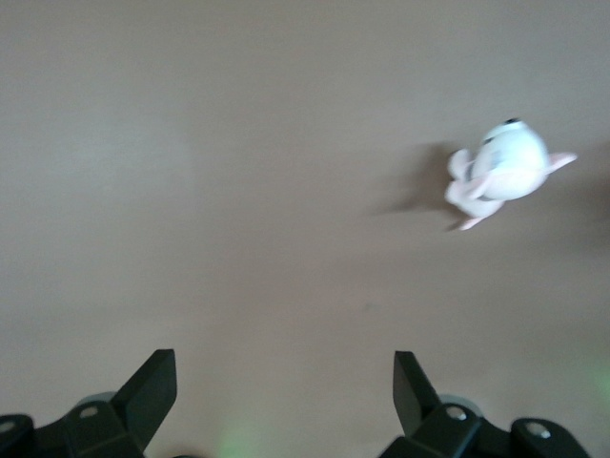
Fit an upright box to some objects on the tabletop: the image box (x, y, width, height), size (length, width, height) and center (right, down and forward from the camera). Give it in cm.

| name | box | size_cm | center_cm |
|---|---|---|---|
| white plush toy | [445, 118, 132, 112] | [15.3, 12.0, 16.5] | [29.3, -8.9, 58.3] |

